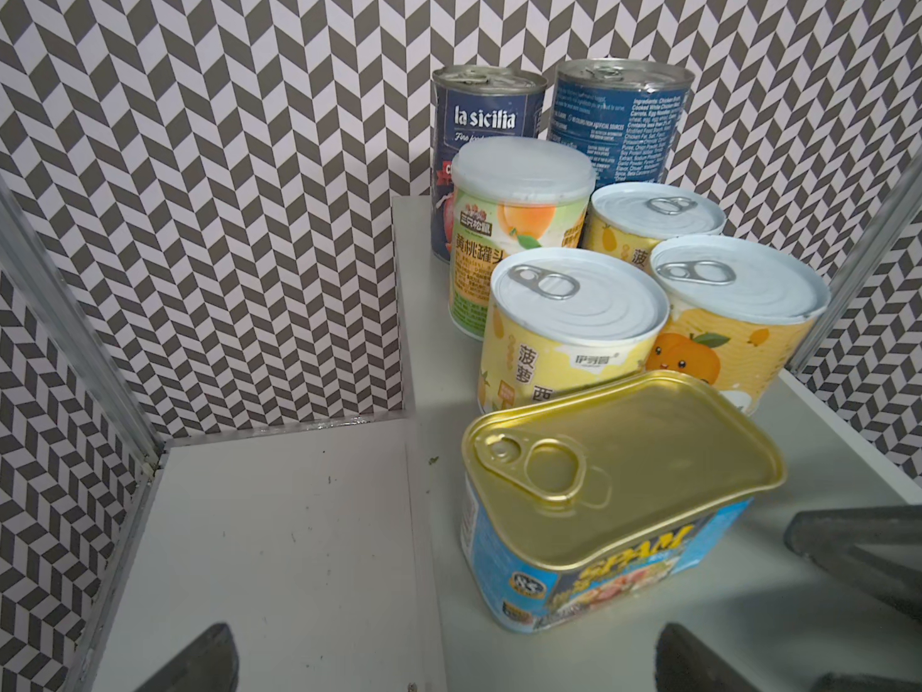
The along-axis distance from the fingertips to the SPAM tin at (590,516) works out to 3.4cm.
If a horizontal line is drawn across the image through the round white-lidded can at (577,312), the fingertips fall below it.
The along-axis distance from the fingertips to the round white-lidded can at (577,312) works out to 11.0cm.
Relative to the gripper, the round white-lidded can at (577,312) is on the right.
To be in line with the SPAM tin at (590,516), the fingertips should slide 4.5cm to the right.
